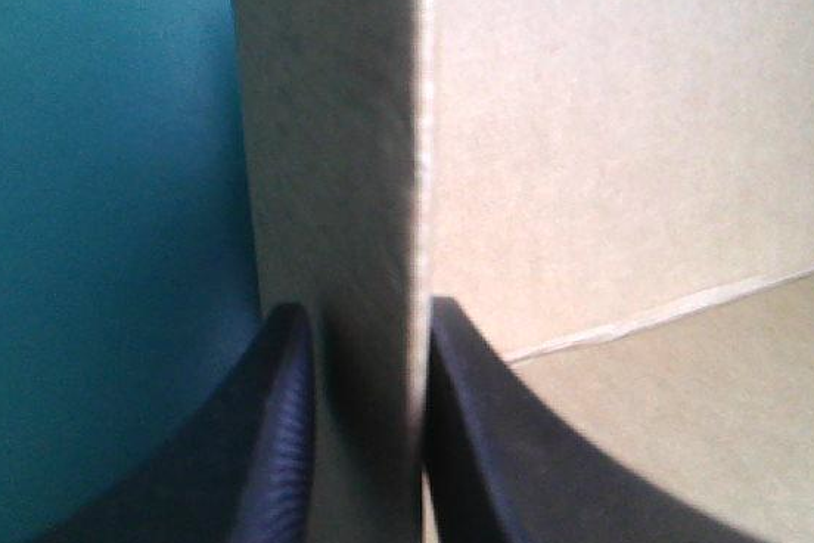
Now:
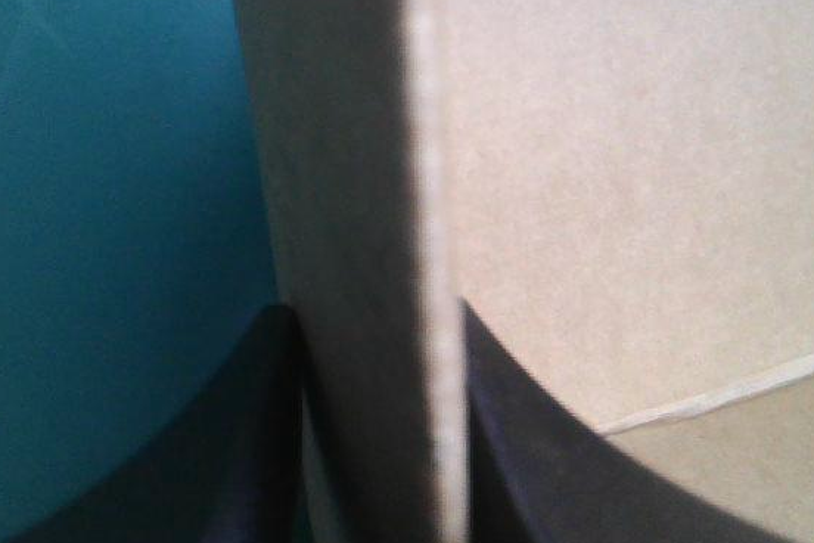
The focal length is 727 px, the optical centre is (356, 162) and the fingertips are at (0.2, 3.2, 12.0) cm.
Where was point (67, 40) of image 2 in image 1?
[12, 38]
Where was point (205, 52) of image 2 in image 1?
[170, 46]
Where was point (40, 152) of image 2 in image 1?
out of view
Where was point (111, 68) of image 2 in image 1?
[61, 63]
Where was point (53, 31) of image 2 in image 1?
out of view
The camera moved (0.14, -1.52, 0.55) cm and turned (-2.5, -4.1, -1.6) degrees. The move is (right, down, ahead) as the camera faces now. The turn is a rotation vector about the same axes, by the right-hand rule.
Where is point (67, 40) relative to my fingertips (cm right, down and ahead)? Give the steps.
In image 1: (12, 38)
Lens distortion: small
With the camera's turn undone = (12, 38) rotated by (2.5, 4.1, 1.6) degrees = (75, 1)
Disparity in y = 1 - 40 = -39 px
Pixels from centre = 1 - 162 = -161 px
Depth = (focal length * move down - pixels from centre * move ahead) / disparity = (727 * (-1.52) - (-161) * 0.55) / (-39) = (-1105.04 - (-88.55)) / (-39) = -1016.49 / (-39) = 26.1 cm
Right of the camera = (x - centre x) * depth / focal length = (67 - 356) * 26.1 / 727 = -10.4 cm
Down from the camera = (y - centre y) * depth / focal length = (40 - 162) * 26.1 / 727 = -4.4 cm
From the fingertips = (right, down, depth) - fingertips = (-10.4, -4.4, 26.1) - (0.2, 3.2, 12.0) = (-10.6, -7.6, 14.1) cm
Is that point where the fingertips would close? no
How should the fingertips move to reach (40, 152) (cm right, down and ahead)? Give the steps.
In image 1: out of view, so can't triangulate
Depth by eye: about 25.9 cm
Right of the camera: about -11.1 cm
Down from the camera: about -0.4 cm
From the fingertips = (right, down, depth) - fingertips = (-11.1, -0.4, 25.9) - (0.2, 3.2, 12.0) = (-11.3, -3.6, 13.9) cm
Is that point where the fingertips would close? no
